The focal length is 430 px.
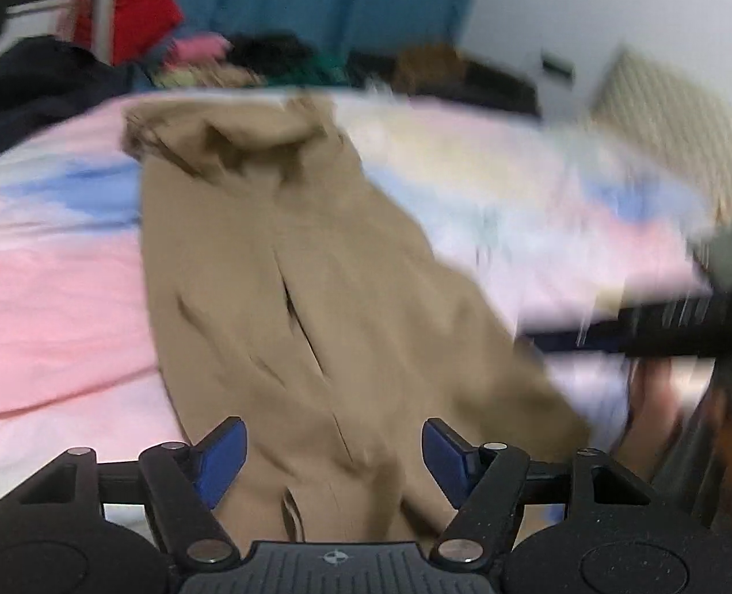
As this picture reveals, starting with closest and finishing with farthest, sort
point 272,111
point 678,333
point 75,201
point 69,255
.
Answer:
1. point 678,333
2. point 69,255
3. point 75,201
4. point 272,111

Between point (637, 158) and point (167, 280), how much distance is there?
4.153 feet

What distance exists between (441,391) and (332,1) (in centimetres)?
183.9

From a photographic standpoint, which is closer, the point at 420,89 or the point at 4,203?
the point at 4,203

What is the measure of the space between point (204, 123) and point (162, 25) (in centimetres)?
102.4

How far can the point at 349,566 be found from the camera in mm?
55

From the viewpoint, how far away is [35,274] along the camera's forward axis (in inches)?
9.95

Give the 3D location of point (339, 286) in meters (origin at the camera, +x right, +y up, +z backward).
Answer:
(-0.020, 0.008, -0.319)

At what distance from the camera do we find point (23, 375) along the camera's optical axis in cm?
19.0

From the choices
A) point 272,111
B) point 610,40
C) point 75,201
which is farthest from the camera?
point 610,40

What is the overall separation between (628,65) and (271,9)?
54.70 inches

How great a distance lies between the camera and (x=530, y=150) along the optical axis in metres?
0.82

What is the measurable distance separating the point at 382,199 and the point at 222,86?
1028 millimetres

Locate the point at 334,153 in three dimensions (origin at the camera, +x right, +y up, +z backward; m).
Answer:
(-0.037, 0.175, -0.501)

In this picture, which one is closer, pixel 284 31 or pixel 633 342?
pixel 633 342

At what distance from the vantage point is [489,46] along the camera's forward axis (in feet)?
5.93

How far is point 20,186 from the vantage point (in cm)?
33.2

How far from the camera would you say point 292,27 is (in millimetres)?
1518

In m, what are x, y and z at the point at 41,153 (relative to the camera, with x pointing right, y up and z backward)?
(-0.392, 0.185, -0.392)

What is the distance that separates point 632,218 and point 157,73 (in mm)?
1486

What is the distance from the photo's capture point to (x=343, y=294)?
31.5cm

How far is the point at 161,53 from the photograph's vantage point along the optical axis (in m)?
1.20

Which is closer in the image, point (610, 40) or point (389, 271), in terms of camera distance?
point (389, 271)
